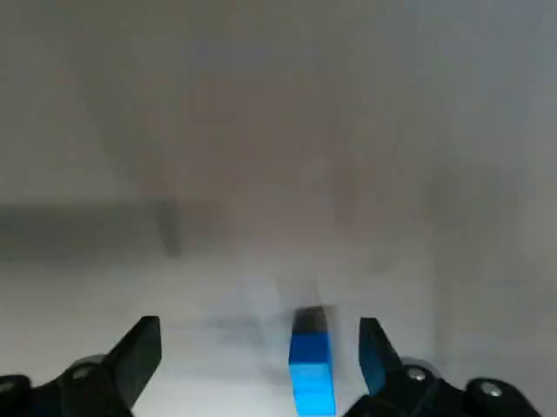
Is the blue cube at (x=310, y=371) leftwards compared to the claw? -> no
Up-down offset from the TCP line to the blue cube at (x=310, y=371), per the wrist camera? Answer in a sentence. -> To line the gripper up with the blue cube at (x=310, y=371) in its own frame, it must move 23 mm down.
What is the depth value of the blue cube at (x=310, y=371)? Answer in a sentence. -> The scene depth at the blue cube at (x=310, y=371) is 157 mm.
